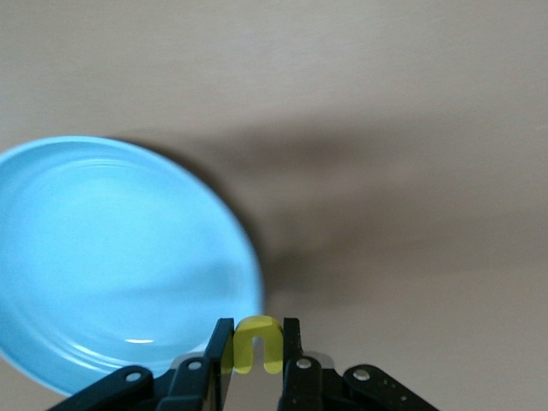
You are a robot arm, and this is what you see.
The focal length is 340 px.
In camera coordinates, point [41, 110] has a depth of 0.206 m.
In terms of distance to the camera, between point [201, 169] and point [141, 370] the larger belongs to point [201, 169].
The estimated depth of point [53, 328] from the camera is 0.245 m.
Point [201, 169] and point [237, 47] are 0.074 m apart.
